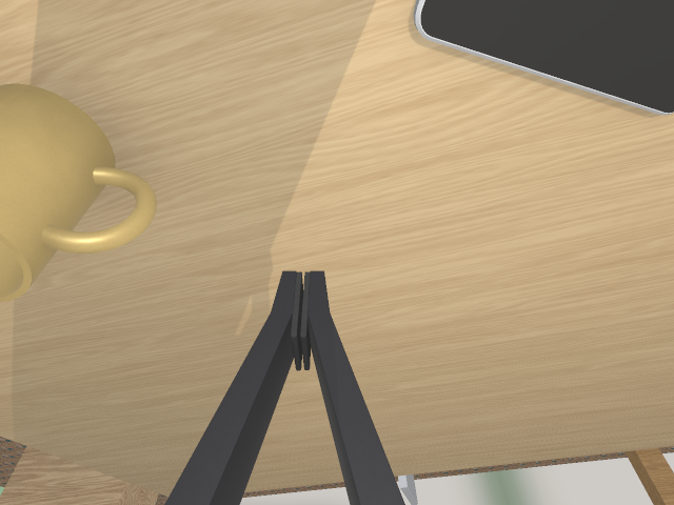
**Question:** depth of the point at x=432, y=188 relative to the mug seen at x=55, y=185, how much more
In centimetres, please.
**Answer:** 7.0

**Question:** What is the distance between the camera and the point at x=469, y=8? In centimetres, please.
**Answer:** 15.8

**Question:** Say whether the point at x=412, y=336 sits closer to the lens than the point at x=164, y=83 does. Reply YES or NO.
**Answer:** NO

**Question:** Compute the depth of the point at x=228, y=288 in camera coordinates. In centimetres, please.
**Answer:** 30.0

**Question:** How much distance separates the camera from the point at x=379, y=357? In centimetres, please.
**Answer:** 38.7

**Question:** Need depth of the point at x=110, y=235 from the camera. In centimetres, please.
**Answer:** 16.4

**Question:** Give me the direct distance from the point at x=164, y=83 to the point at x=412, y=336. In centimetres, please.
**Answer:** 29.4

